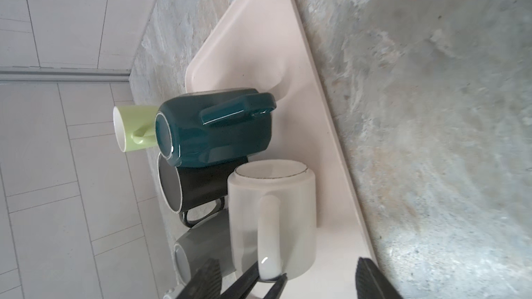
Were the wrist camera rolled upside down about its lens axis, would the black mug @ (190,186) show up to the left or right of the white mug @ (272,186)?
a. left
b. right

b

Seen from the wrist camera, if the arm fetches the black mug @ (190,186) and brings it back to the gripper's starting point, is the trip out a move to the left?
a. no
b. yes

b

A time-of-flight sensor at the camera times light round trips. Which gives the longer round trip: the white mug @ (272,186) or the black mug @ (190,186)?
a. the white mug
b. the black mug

b

